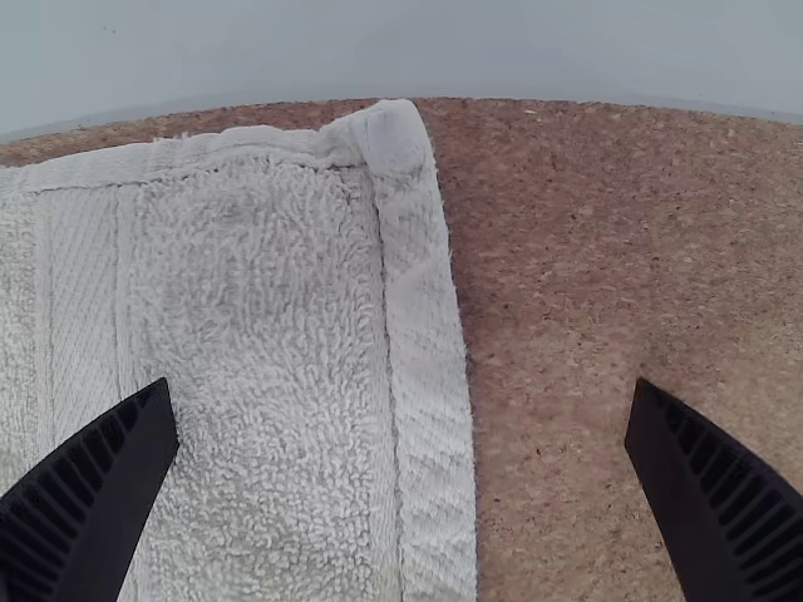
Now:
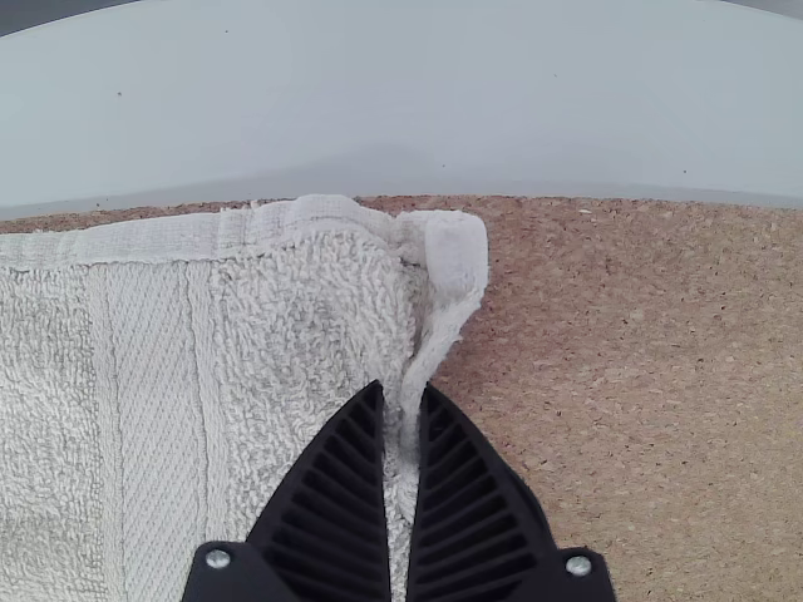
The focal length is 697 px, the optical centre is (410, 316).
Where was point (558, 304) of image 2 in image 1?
[504, 197]
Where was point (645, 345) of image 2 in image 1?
[595, 241]
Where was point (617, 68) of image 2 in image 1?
out of view
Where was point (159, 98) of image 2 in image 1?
[133, 27]
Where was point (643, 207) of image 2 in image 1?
[590, 109]
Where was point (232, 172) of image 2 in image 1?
[195, 87]
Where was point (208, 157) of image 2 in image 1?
[174, 75]
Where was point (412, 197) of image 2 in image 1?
[360, 100]
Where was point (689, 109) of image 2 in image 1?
[640, 23]
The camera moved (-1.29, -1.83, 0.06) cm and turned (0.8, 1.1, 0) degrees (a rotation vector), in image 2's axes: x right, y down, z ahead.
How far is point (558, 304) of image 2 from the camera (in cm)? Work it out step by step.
Match in image 1: (504, 197)
Lens distortion: small
With the camera's turn undone = (504, 197) rotated by (-0.8, -1.1, 0) degrees = (490, 207)
Shift in y = 207 - 304 = -97 px
Pixels from centre = 207 - 316 = -109 px
Depth = (focal length · move down - pixels from centre · move ahead) / shift = (697 · (-1.83) - (-109) · 0.06) / (-97) = (-1275.51 - (-6.54)) / (-97) = -1268.97 / (-97) = 13.1 cm
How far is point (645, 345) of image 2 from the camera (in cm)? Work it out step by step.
Match in image 1: (595, 241)
Lens distortion: too large to triangulate
Depth by eye ≈ 12.9 cm
